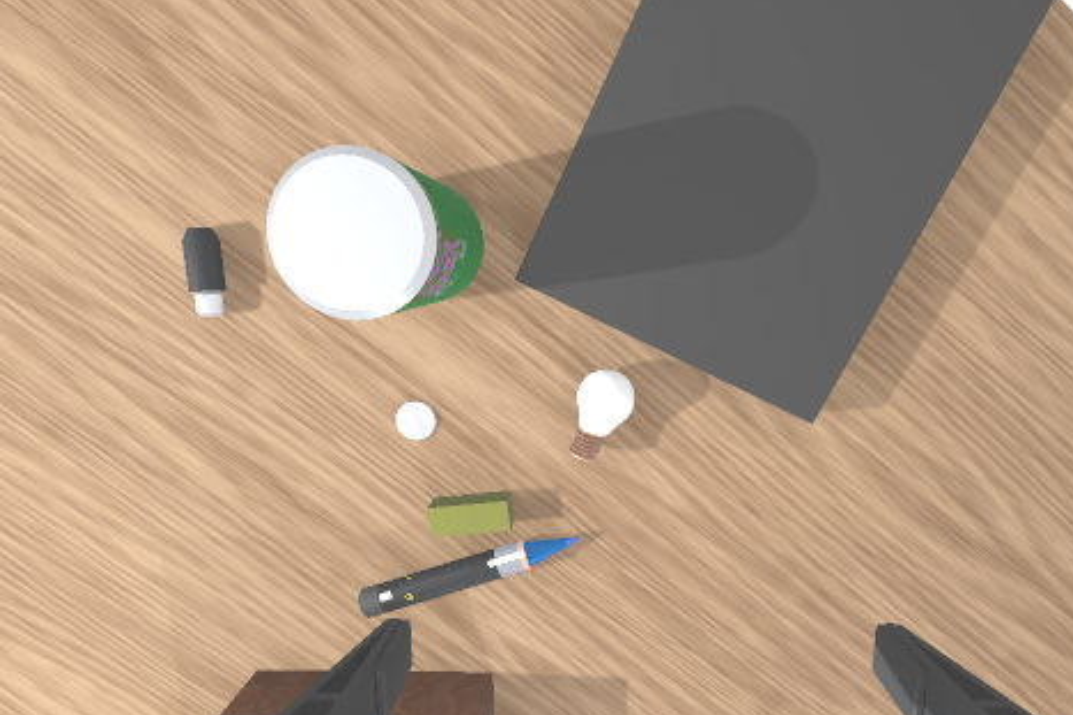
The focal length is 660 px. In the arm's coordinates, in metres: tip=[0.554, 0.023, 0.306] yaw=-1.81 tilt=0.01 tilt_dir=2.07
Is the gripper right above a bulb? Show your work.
Bulb: pixel (600, 410)
Going straight down, the gripper lands at: (612, 412)
Error right in the picture ≈ -0.006 m
Error up in the picture ≈ 0.002 m
Picture right, in the arm's axes = (cos(yaw), sin(yaw)) = (cos(-1.81), sin(-1.81)) = (-0.237, -0.972)
Picture up, in the arm's axes = (-sin(yaw), cos(yaw)) = (0.972, -0.237)
Move = error right × picture right + error up × picture up = -0.006 × (-0.237, -0.972) + 0.002 × (0.972, -0.237) = (0.003, 0.005) m
Goal = tip + move = (0.554, 0.023) + (0.003, 0.005) = (0.557, 0.028) m
Distance to move = √(0.003² + 0.005²) = 0.006 m
Lined up (within 0.02 m)? 0.006 < 0.02, so yes
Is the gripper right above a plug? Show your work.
Plug: pixel (205, 270)
Going straight down, the gripper lands at: (612, 412)
Error right in the picture ≈ -0.222 m
Error up in the picture ≈ 0.074 m
Picture right, in the arm's axes = (cos(yaw), sin(yaw)) = (cos(-1.81), sin(-1.81)) = (-0.237, -0.972)
Picture up, in the arm's axes = (-sin(yaw), cos(yaw)) = (0.972, -0.237)
Move = error right × picture right + error up × picture up = -0.222 × (-0.237, -0.972) + 0.074 × (0.972, -0.237) = (0.125, 0.198) m
Goal = tip + move = (0.554, 0.023) + (0.125, 0.198) = (0.679, 0.221) m
Distance to move = √(0.125² + 0.198²) = 0.234 m
Lined up (within 0.02 m)? 0.234 ≥ 0.02, so no
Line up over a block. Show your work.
Block: pixel (472, 513)
Going straight down, the gripper lands at: (612, 412)
Error right in the picture ≈ -0.080 m
Error up in the picture ≈ -0.065 m
Picture right, in the arm's axes = (cos(yaw), sin(yaw)) = (cos(-1.81), sin(-1.81)) = (-0.237, -0.972)
Picture up, in the arm's axes = (-sin(yaw), cos(yaw)) = (0.972, -0.237)
Move = error right × picture right + error up × picture up = -0.080 × (-0.237, -0.972) + (-0.065) × (0.972, -0.237) = (-0.044, 0.093) m
Goal = tip + move = (0.554, 0.023) + (-0.044, 0.093) = (0.510, 0.116) m
Distance to move = √((-0.044)² + 0.093²) = 0.103 m
Already lined up (within 0.02 m)? 0.103 ≥ 0.02, so no
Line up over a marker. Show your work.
Marker: pixel (458, 575)
Going straight down, the gripper lands at: (612, 412)
Error right in the picture ≈ -0.089 m
Error up in the picture ≈ -0.104 m
Picture right, in the arm's axes = (cos(yaw), sin(yaw)) = (cos(-1.81), sin(-1.81)) = (-0.237, -0.972)
Picture up, in the arm's axes = (-sin(yaw), cos(yaw)) = (0.972, -0.237)
Move = error right × picture right + error up × picture up = -0.089 × (-0.237, -0.972) + (-0.104) × (0.972, -0.237) = (-0.080, 0.111) m
Goal = tip + move = (0.554, 0.023) + (-0.080, 0.111) = (0.474, 0.134) m
Distance to move = √((-0.080)² + 0.111²) = 0.137 m
Already lined up (within 0.02 m)? 0.137 ≥ 0.02, so no
